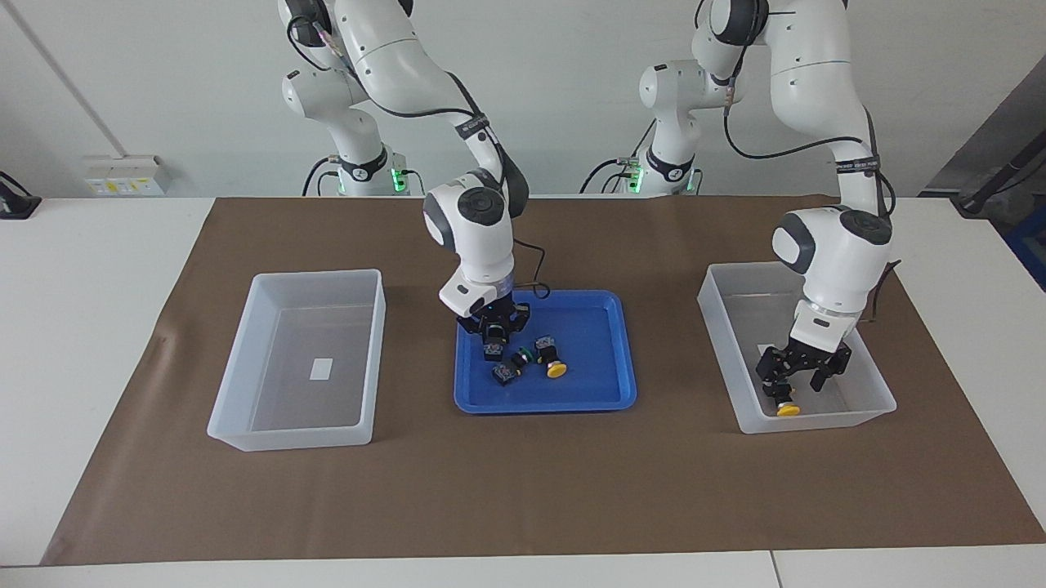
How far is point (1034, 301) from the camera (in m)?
1.112
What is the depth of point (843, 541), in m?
0.806
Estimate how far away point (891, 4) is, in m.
1.525
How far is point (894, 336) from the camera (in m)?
1.040
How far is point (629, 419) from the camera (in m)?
0.918
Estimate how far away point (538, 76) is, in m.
1.663
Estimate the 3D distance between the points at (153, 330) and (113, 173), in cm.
124.6
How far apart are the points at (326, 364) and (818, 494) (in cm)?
90.8
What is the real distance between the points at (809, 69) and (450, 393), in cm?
77.9
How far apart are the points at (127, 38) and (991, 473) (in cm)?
235.3
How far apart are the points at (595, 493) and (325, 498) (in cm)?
44.5
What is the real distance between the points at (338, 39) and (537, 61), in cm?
97.2
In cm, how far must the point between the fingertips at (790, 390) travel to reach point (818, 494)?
17.5
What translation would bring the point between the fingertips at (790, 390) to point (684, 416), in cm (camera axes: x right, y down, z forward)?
-18.6, 5.1, 1.6
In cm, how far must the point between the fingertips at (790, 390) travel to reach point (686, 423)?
19.6
